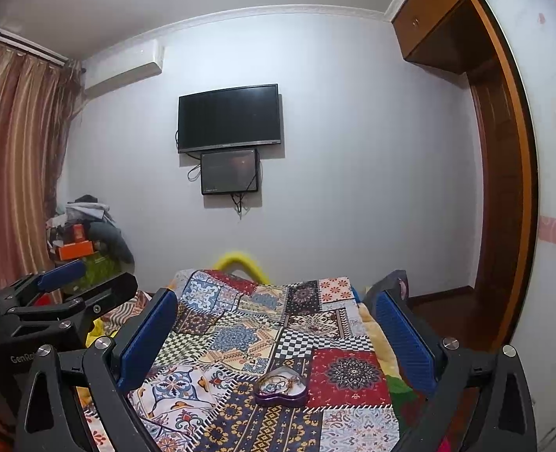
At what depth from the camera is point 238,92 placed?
1.475m

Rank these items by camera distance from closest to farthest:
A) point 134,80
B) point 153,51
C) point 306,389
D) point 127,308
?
point 306,389, point 127,308, point 153,51, point 134,80

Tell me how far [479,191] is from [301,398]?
7.067 ft

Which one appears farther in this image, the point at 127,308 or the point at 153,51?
the point at 153,51

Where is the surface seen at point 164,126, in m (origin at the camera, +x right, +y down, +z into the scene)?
(-0.860, -0.759, 1.581)

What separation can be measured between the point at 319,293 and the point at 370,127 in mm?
1244

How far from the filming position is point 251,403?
0.358m

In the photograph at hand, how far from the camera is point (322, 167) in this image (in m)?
1.587

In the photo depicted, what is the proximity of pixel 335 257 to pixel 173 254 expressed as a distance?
3.906ft

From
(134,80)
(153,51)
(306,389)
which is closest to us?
(306,389)

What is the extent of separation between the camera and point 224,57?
58.89 inches

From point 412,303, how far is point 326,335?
148.1 cm

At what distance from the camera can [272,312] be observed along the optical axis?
842 millimetres

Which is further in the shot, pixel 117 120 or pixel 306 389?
pixel 117 120

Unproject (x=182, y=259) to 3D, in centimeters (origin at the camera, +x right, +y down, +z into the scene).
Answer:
(-71.6, 25.3, 170.7)

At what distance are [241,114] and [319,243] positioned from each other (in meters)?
1.027

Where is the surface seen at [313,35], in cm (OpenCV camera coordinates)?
(28.4, -148.6, 144.7)

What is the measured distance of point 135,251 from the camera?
1711 millimetres

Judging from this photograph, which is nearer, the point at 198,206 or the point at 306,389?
the point at 306,389

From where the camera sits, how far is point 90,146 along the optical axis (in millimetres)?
1610

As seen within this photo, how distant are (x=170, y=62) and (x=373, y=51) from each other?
5.398ft

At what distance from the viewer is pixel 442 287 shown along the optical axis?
5.539 feet

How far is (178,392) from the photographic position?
13.63 inches
